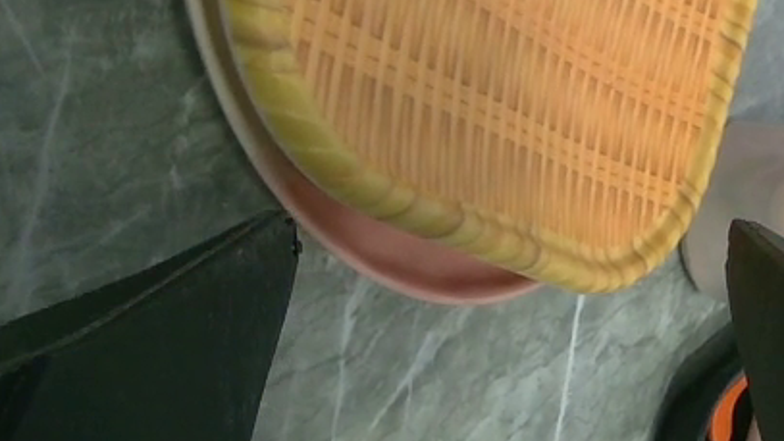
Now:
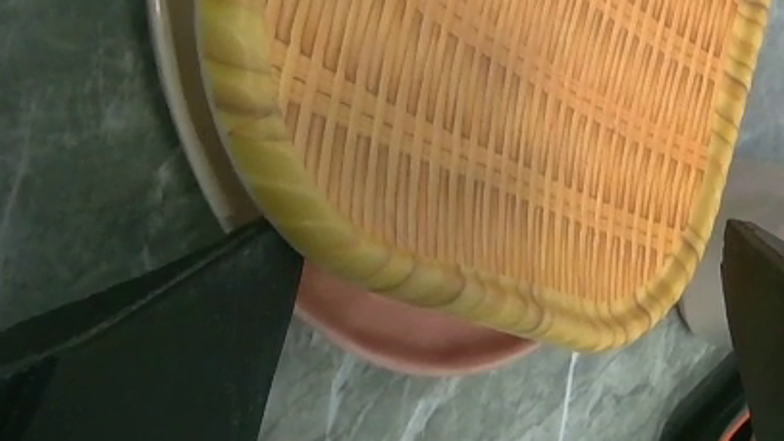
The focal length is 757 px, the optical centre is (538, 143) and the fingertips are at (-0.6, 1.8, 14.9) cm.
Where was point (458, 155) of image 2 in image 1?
[459, 100]
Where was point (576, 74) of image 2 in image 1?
[574, 30]
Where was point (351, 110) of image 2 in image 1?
[357, 52]
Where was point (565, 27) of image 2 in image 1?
out of view
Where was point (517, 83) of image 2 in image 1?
[515, 36]
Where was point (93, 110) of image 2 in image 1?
[126, 38]
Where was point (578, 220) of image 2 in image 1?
[576, 169]
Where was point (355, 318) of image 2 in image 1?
[365, 242]
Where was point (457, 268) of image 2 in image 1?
[457, 204]
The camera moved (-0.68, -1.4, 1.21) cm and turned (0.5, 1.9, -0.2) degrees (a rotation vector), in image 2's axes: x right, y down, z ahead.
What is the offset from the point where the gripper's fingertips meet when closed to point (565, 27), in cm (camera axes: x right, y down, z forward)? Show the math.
Match in image 1: out of view, so can't triangulate
Depth ~ 21.5 cm
Right of the camera = (x - centre x) * depth / focal length = (565 - 538) * 21.5 / 757 = 0.8 cm
Down from the camera = (y - centre y) * depth / focal length = (27 - 143) * 21.5 / 757 = -3.3 cm
Offset = (right, down, depth) - fingertips = (0.8, -3.3, 21.5) - (-0.6, 1.8, 14.9) = (1.4, -5.1, 6.6) cm
Would closing now pinch that exact spot? no
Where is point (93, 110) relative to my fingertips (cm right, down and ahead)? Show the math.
Match in image 1: (126, 38)
Lens distortion: small
Corrected for the turn = (126, 38) rotated by (-0.5, -1.9, 0.2) degrees = (94, 41)
Disparity in y = 41 - 110 = -69 px
Pixels from centre = 41 - 143 = -102 px
Depth = (focal length * move down - pixels from centre * move ahead) / disparity = (757 * (-1.4) - (-102) * 1.21) / (-69) = (-1059.8 - (-123.42)) / (-69) = -936.38 / (-69) = 13.6 cm
Right of the camera = (x - centre x) * depth / focal length = (93 - 538) * 13.6 / 757 = -8.0 cm
Down from the camera = (y - centre y) * depth / focal length = (110 - 143) * 13.6 / 757 = -0.6 cm
Offset = (right, down, depth) - fingertips = (-8.0, -0.6, 13.6) - (-0.6, 1.8, 14.9) = (-7.4, -2.4, -1.3) cm
Would closing now pinch that exact spot? no
